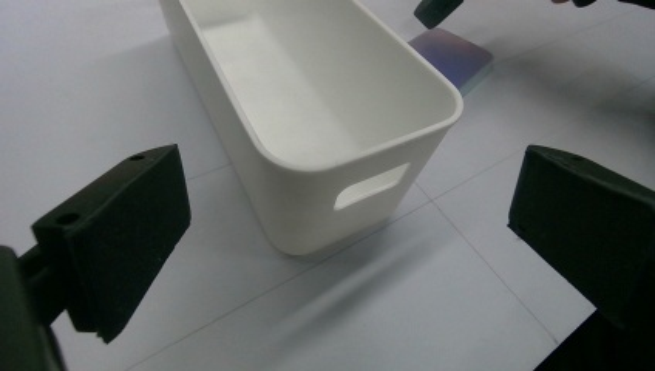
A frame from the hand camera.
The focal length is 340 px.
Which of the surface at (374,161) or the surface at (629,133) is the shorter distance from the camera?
surface at (374,161)
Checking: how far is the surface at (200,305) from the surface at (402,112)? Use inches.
6.0
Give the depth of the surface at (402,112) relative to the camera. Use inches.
7.5
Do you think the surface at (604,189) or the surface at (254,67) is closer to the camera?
surface at (604,189)
